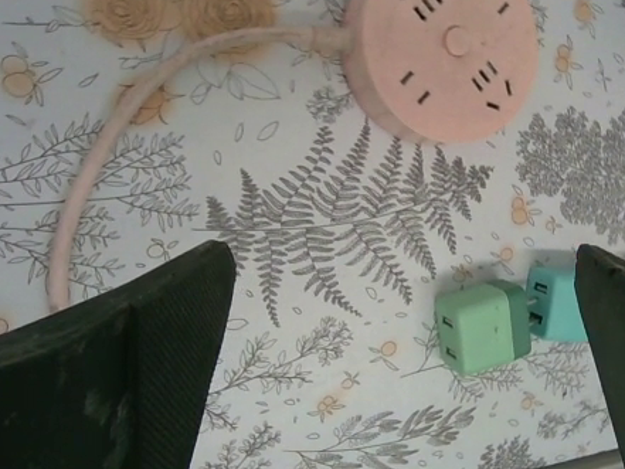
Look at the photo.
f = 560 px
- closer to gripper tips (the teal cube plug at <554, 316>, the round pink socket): the round pink socket
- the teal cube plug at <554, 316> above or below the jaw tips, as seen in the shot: below
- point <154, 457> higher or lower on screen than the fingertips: lower
